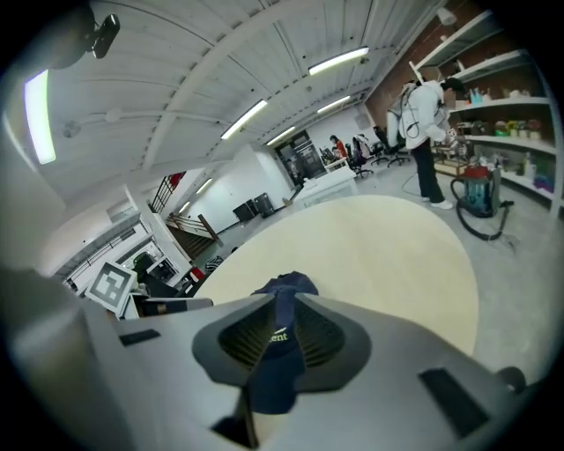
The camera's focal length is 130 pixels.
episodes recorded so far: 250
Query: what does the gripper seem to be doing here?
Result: handling a cap on a table
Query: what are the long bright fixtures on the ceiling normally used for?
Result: lighting the room
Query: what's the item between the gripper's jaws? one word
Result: cap
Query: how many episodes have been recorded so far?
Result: 250 episodes
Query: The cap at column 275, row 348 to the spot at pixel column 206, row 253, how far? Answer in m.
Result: Around 5.35 metres.
